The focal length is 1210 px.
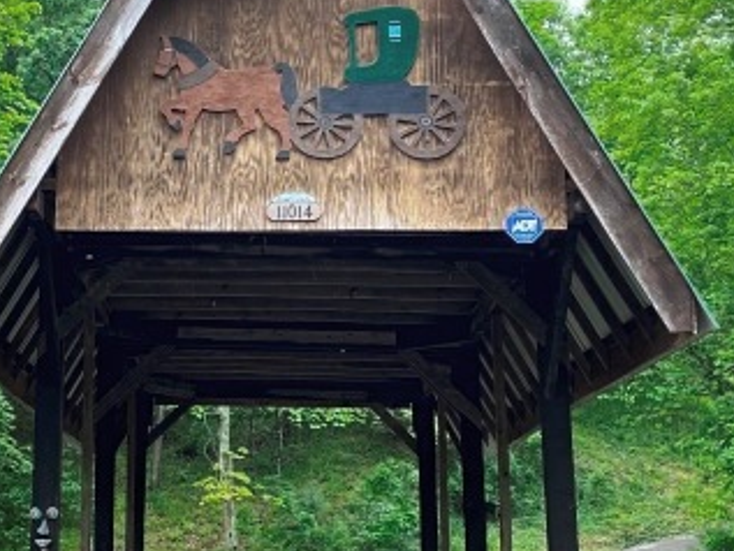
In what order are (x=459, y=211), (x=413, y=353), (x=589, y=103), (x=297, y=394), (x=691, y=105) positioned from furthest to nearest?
(x=589, y=103)
(x=691, y=105)
(x=297, y=394)
(x=413, y=353)
(x=459, y=211)

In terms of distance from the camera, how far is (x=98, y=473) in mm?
12629

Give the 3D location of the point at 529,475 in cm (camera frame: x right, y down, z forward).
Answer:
(449, 566, 3478)

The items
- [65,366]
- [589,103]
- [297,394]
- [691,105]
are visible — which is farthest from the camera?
[589,103]

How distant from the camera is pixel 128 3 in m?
7.58

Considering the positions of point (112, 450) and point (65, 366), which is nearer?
point (65, 366)

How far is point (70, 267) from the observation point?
365 inches

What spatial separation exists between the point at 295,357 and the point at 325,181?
5.28 metres

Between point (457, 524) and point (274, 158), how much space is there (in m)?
27.2

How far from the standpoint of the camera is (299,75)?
26.3 ft

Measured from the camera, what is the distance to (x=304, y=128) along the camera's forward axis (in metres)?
7.89

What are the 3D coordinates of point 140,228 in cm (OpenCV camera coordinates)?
(-146, -31, 770)

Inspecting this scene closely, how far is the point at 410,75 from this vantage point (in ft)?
26.4

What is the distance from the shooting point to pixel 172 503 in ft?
96.8

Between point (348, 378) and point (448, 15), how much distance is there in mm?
6782

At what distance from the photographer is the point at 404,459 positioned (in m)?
32.9

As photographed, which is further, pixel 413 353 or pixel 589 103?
pixel 589 103

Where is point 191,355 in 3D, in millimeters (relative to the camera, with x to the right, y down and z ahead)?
(-1815, 823, 12333)

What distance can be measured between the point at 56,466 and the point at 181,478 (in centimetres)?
2308

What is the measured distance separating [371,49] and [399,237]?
4.27 ft

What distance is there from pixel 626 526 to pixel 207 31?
27.5 metres

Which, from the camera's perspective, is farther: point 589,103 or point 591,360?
point 589,103

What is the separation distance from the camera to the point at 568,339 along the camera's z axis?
957 cm
